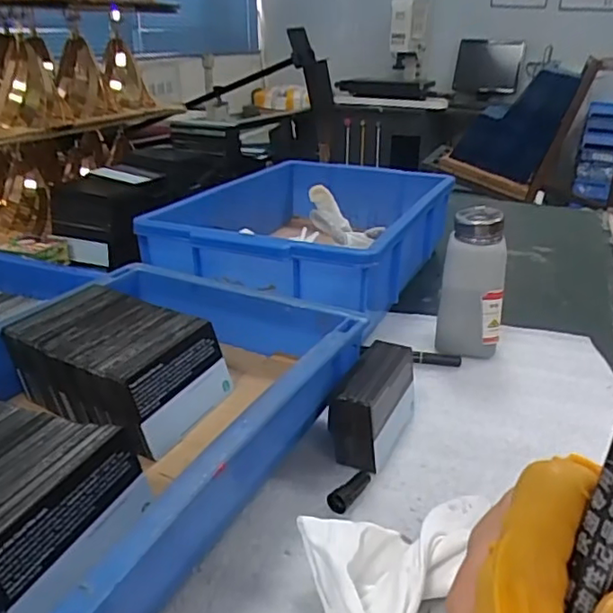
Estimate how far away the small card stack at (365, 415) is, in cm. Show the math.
Edges: (405, 346), (339, 463)
Physical span ~ 9.6 cm
Span in the image = sqrt((405 - 339)**2 + (463 - 346)**2) = 134 px
Focal length ~ 600 px
Depth = focal length * physical span / span in the image = 600 * 9.6 / 134 = 43.0 cm
